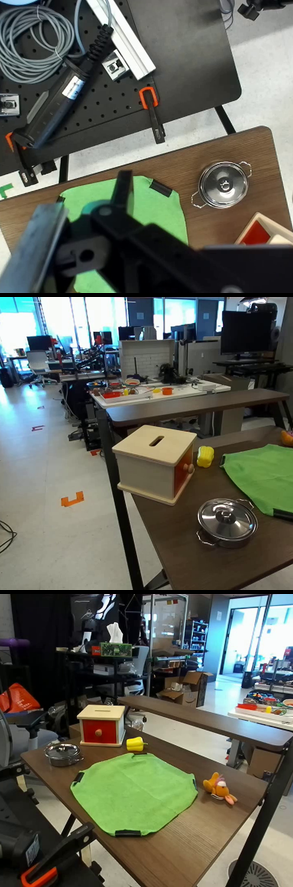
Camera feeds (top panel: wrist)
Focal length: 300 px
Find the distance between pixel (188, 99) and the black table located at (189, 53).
Roughly 8.9 cm.
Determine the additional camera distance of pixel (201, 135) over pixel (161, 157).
Roughly 63.2 cm.
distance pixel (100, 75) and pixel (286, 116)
Roughly 97.8 cm.
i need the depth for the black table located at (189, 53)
Roughly 57.2 cm.
